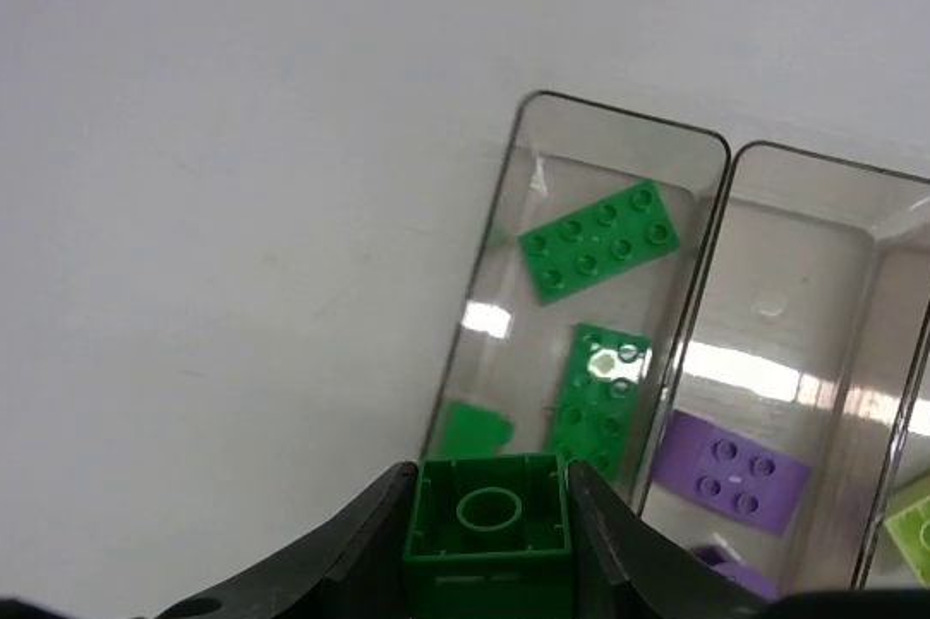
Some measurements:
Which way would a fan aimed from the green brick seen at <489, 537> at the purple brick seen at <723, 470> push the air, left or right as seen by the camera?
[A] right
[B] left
A
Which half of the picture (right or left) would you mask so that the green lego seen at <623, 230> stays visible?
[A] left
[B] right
A
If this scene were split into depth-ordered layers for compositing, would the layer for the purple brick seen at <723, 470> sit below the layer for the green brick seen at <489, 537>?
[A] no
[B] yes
B
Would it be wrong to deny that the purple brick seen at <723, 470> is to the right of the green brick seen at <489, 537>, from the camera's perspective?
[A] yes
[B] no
A
